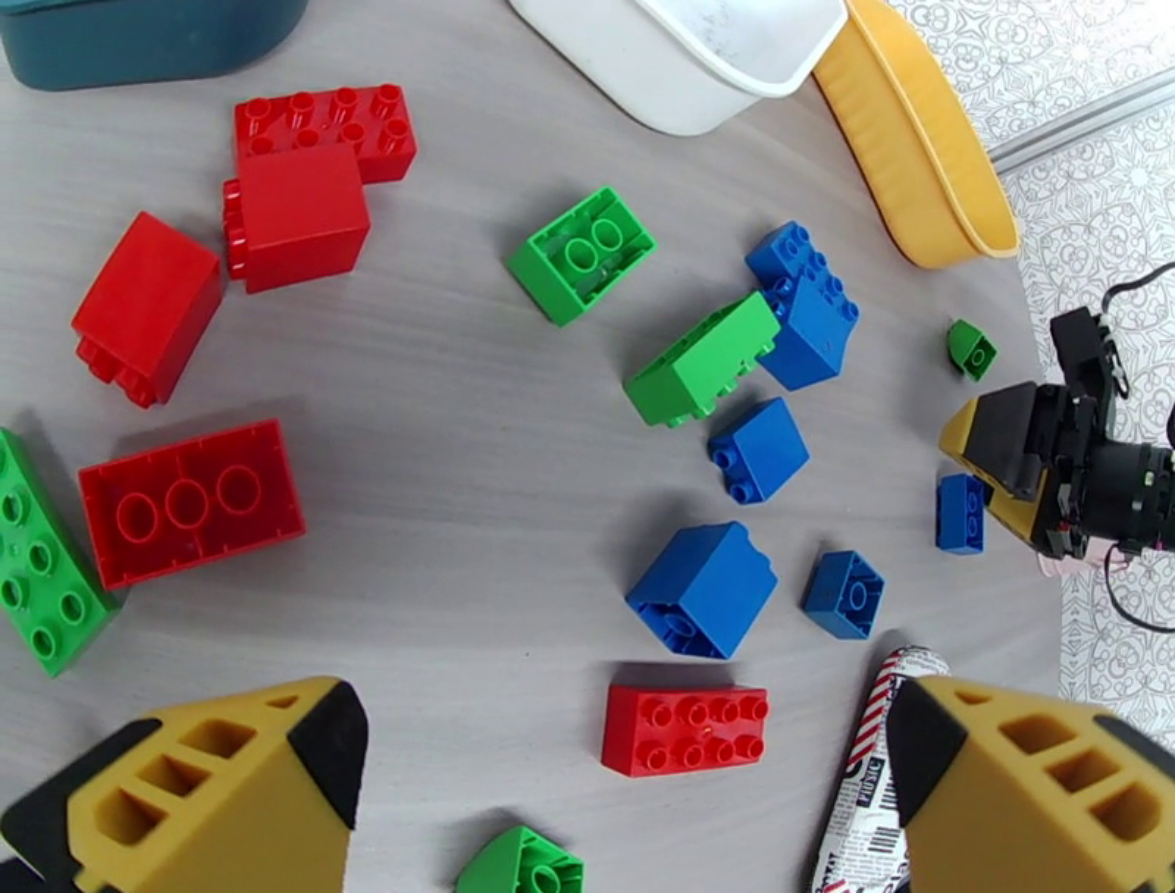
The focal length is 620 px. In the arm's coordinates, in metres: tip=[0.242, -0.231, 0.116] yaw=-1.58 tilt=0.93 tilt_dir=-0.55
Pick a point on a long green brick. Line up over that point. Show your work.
Long green brick: pixel (701, 360)
Where the gripper would land: (416, 667)
Error right in the picture ≈ 0.088 m
Error up in the picture ≈ 0.108 m
Picture right, in the arm's axes = (cos(yaw), sin(yaw)) = (cos(-1.58), sin(-1.58)) = (-0.009, -1.000)
Picture up, in the arm's axes = (-sin(yaw), cos(yaw)) = (1.000, -0.009)
Move = error right × picture right + error up × picture up = 0.088 × (-0.009, -1.000) + 0.108 × (1.000, -0.009) = (0.107, -0.089) m
Goal = tip + move = (0.242, -0.231) + (0.107, -0.089) = (0.349, -0.320) m
Length of the move = √(0.107² + (-0.089)²) = 0.139 m
Lined up already (within 0.02 m)? 0.139 ≥ 0.02, so no
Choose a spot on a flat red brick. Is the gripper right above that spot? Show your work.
Flat red brick: pixel (686, 730)
Where the gripper would land: (416, 667)
Error right in the picture ≈ 0.093 m
Error up in the picture ≈ -0.026 m
Picture right, in the arm's axes = (cos(yaw), sin(yaw)) = (cos(-1.58), sin(-1.58)) = (-0.009, -1.000)
Picture up, in the arm's axes = (-sin(yaw), cos(yaw)) = (1.000, -0.009)
Move = error right × picture right + error up × picture up = 0.093 × (-0.009, -1.000) + (-0.026) × (1.000, -0.009) = (-0.027, -0.093) m
Goal = tip + move = (0.242, -0.231) + (-0.027, -0.093) = (0.215, -0.324) m
Length of the move = √((-0.027)² + (-0.093)²) = 0.097 m
Lined up (within 0.02 m)? 0.097 ≥ 0.02, so no
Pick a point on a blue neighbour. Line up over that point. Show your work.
Blue neighbour: pixel (807, 301)
Where the gripper would land: (416, 667)
Error right in the picture ≈ 0.154 m
Error up in the picture ≈ 0.152 m
Picture right, in the arm's axes = (cos(yaw), sin(yaw)) = (cos(-1.58), sin(-1.58)) = (-0.009, -1.000)
Picture up, in the arm's axes = (-sin(yaw), cos(yaw)) = (1.000, -0.009)
Move = error right × picture right + error up × picture up = 0.154 × (-0.009, -1.000) + 0.152 × (1.000, -0.009) = (0.151, -0.155) m
Goal = tip + move = (0.242, -0.231) + (0.151, -0.155) = (0.393, -0.386) m
Length of the move = √(0.151² + (-0.155)²) = 0.216 m
Lined up already (within 0.02 m)? 0.216 ≥ 0.02, so no
